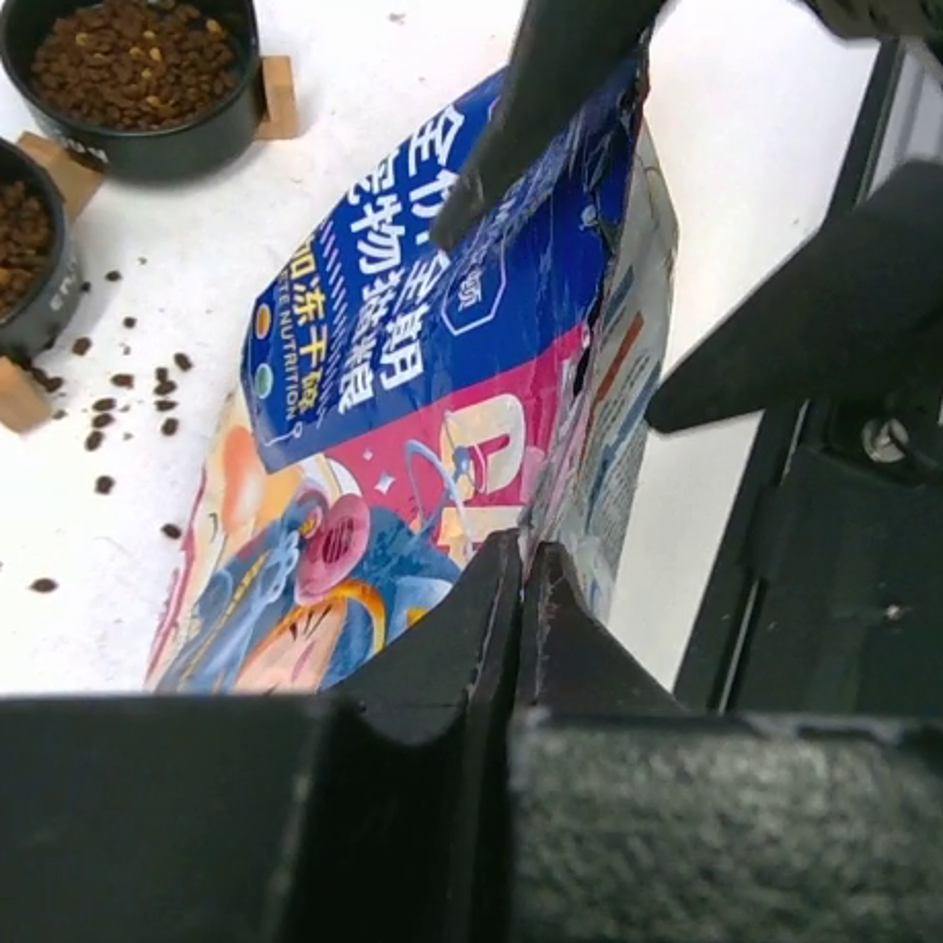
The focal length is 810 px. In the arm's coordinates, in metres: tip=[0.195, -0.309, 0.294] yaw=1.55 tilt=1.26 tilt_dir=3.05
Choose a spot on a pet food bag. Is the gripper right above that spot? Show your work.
Pet food bag: at (430, 401)
Spot straight below the gripper: (431, 688)
Error right in the image: about -0.019 m
Error up in the image: about 0.042 m
Image right, in the arm's axes = (cos(yaw), sin(yaw)) = (cos(1.55), sin(1.55)) = (0.021, 1.000)
Image up, in the arm's axes = (-sin(yaw), cos(yaw)) = (-1.000, 0.021)
Move = error right * image right + error up * image up = -0.019 * (0.021, 1.000) + 0.042 * (-1.000, 0.021) = (-0.042, -0.018) m
Target = tip + move = (0.195, -0.309) + (-0.042, -0.018) = (0.153, -0.327) m
Length of the move = sqrt((-0.042)^2 + (-0.018)^2) = 0.046 m
Lined up (within 0.02 m)? 0.046 >= 0.02, so no
